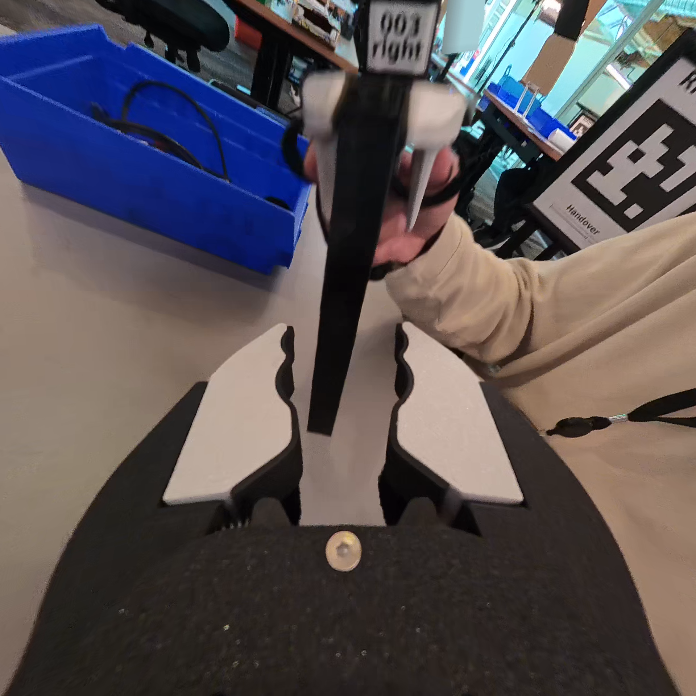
### The point at [476, 78] is how far from the point at [166, 1] (m)?
4.30

### The point at [187, 356] is how far from the point at [444, 243] (m)?
0.27

### The point at [589, 363] is how far from the point at [509, 144] (m)?
2.23

### Give me the depth of the point at [589, 363]. I need it in m.
0.35

### How far away does the point at [509, 144] sit from the point where this was shot (m)?
1.93

### I'm trying to figure out if the point at [444, 243] or the point at [476, 78] is closer to the camera. Which?
point at [444, 243]

